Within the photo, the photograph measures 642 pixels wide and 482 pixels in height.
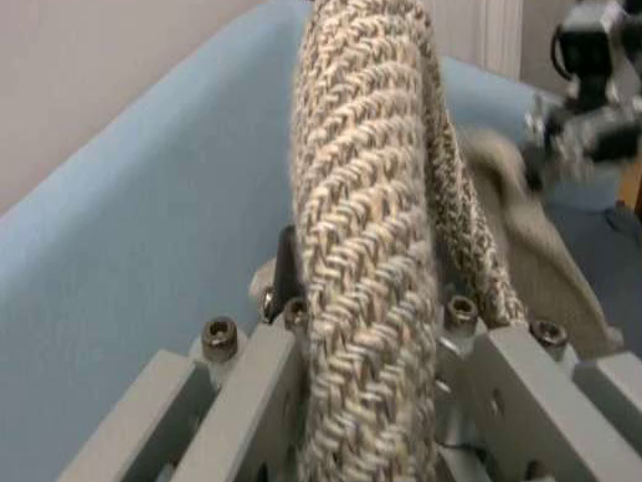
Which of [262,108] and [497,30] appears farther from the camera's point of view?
[497,30]

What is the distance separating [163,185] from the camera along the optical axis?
2.030 feet

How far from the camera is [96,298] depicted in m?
0.55

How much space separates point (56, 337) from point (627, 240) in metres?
0.88

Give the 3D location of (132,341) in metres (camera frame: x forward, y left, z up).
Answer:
(0.593, 0.280, -0.111)

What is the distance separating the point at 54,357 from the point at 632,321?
32.02 inches

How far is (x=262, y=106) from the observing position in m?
0.79

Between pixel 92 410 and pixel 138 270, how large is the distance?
0.510 feet

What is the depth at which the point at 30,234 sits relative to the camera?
50.4 centimetres

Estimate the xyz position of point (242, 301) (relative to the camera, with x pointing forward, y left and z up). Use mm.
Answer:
(769, 150, -86)

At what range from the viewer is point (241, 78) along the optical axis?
74.4 centimetres

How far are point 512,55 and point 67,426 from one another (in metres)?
1.19

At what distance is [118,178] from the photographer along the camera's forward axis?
0.57 meters

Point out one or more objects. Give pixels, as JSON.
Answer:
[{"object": "thick knit", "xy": [366, 209]}]

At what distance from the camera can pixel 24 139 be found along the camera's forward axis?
0.58 m

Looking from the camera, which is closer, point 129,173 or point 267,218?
point 129,173

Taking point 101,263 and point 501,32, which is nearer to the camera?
point 101,263

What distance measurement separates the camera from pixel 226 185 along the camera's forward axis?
72.2 centimetres
